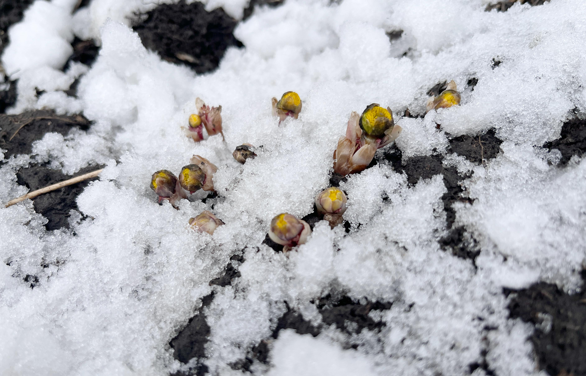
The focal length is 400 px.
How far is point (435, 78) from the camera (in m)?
0.207
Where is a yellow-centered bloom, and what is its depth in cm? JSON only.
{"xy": [288, 230], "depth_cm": 15.1}
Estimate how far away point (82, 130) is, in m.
0.229
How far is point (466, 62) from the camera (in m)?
0.205
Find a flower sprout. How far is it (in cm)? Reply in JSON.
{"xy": [364, 139], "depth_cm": 17.3}
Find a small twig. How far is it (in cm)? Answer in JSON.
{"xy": [54, 187], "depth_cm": 20.0}
